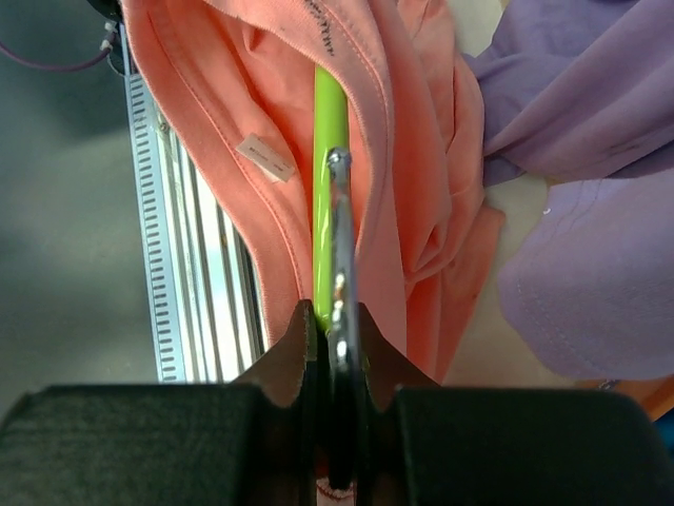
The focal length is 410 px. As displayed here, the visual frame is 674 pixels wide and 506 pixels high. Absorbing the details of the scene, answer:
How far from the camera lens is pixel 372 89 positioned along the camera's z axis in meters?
0.151

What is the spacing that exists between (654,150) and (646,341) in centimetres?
16.0

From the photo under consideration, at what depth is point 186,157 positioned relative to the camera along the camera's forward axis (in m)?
0.507

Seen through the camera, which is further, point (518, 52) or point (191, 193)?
point (191, 193)

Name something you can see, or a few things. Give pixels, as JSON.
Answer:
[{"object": "lime-green hanger", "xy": [329, 138]}]

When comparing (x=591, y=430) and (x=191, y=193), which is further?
(x=191, y=193)

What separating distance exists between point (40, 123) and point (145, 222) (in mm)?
240

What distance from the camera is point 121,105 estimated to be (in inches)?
21.32

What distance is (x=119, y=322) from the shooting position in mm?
521

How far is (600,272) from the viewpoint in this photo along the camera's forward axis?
0.100 meters

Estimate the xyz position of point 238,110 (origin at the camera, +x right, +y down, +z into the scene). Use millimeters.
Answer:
(-44, -63, 177)

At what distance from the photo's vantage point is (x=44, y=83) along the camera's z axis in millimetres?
582

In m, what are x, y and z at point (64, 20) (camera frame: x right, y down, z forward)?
(-0.392, -0.336, 0.578)

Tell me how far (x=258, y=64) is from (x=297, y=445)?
16.1 cm

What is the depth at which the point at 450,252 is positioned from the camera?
353 mm

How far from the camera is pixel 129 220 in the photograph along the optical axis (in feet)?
1.727

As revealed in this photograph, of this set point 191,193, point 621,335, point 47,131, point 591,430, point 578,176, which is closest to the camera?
point 591,430

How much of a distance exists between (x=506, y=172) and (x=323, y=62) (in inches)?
11.66
